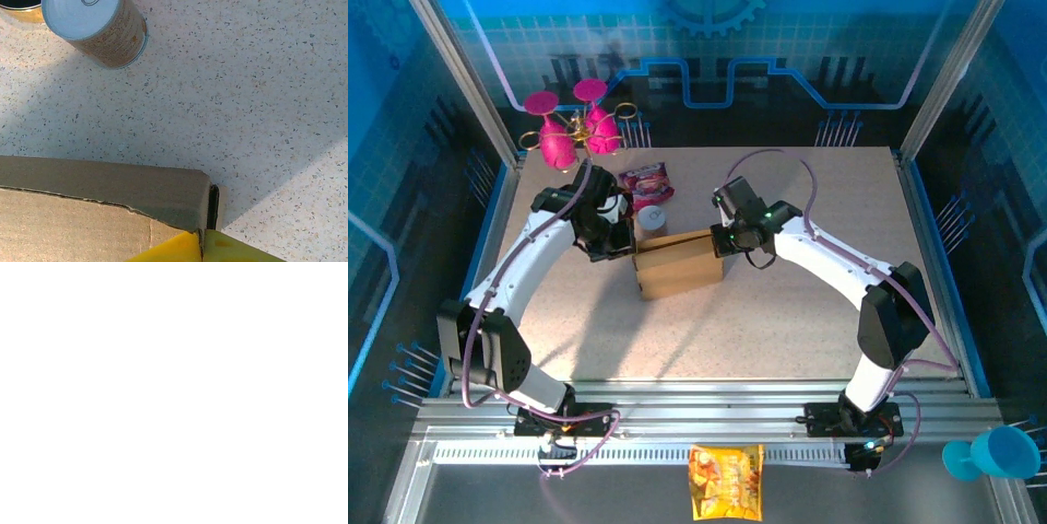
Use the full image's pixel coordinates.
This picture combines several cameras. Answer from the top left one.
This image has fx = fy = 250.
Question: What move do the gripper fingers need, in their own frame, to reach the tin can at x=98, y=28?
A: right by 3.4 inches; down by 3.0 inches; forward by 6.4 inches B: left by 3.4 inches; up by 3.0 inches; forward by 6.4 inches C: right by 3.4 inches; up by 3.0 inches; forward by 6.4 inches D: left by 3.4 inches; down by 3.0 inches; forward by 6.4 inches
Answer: B

